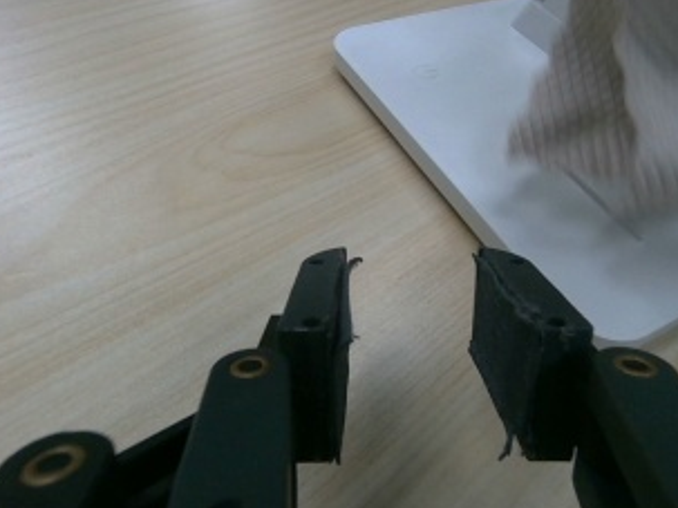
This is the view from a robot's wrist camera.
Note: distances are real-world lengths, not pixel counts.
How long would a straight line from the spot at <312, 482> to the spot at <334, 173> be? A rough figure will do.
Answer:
About 4 in
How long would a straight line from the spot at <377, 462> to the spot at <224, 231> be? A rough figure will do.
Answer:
About 3 in
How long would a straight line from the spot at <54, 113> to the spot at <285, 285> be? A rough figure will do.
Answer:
About 5 in
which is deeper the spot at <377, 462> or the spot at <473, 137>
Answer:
The spot at <473, 137>
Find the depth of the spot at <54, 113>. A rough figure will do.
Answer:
About 7 in
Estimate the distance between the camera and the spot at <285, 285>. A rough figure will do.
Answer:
About 6 in
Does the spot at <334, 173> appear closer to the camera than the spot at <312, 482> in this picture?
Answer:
No
